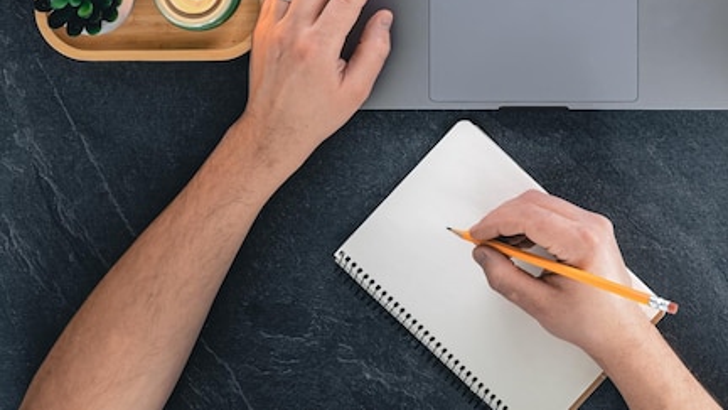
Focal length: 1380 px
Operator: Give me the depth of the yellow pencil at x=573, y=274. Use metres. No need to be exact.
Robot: About 0.98 m
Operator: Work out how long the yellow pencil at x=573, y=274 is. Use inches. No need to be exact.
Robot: About 7 in
